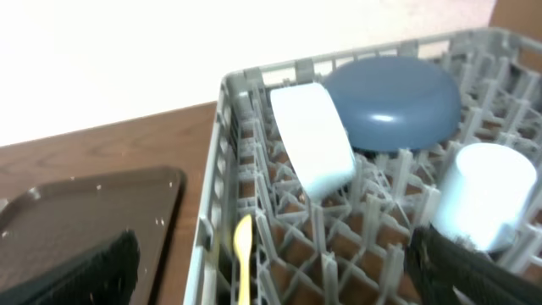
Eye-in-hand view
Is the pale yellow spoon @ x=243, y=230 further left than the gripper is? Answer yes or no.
yes

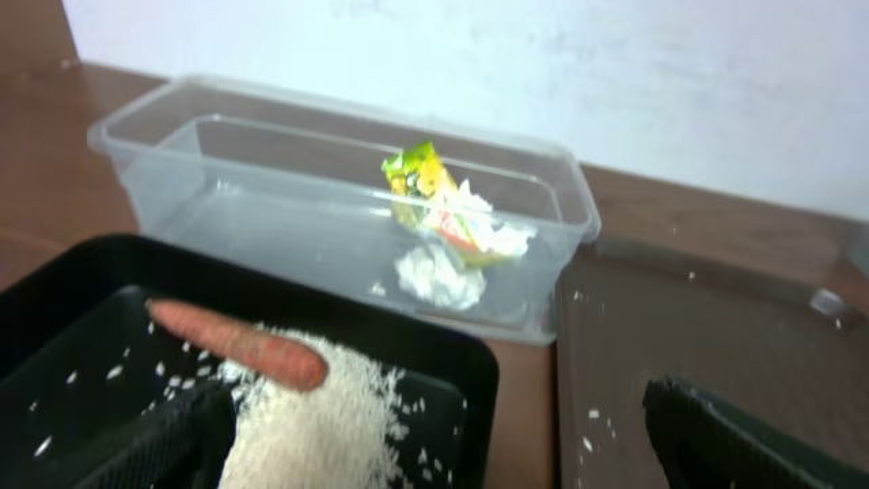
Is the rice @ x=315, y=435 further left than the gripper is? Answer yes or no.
yes

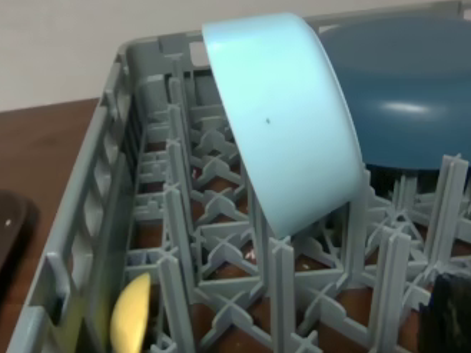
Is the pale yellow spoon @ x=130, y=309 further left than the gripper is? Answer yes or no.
yes

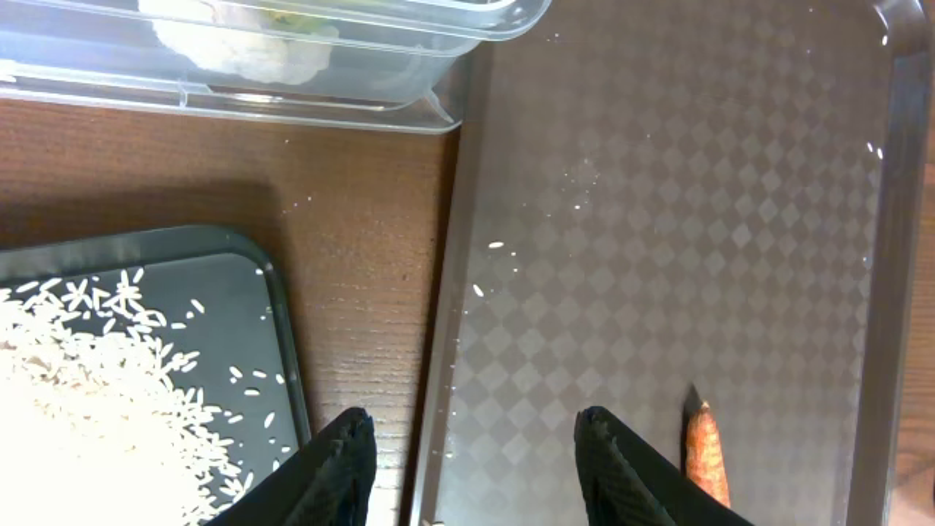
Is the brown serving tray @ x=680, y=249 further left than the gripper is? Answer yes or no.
no

